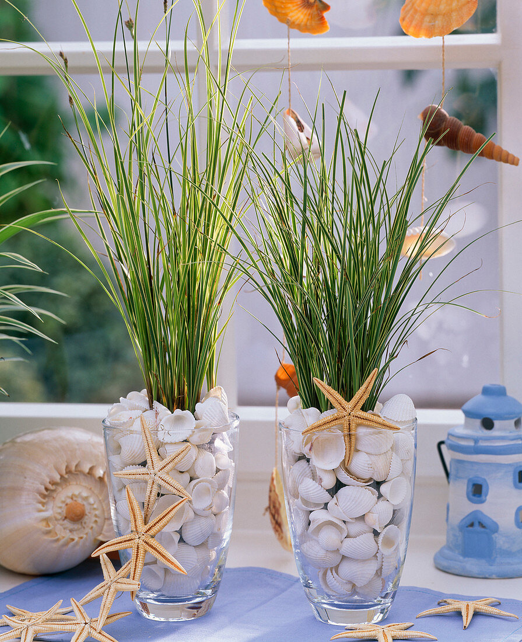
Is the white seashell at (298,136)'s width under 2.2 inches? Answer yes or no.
yes
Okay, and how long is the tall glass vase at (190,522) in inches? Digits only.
6.6
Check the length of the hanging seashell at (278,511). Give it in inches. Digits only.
3.1
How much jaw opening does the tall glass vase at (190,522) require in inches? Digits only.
3.8
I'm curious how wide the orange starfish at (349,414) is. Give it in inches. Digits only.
2.8
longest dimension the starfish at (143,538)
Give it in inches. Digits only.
3.5
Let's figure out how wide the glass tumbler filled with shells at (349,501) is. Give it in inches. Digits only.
3.8
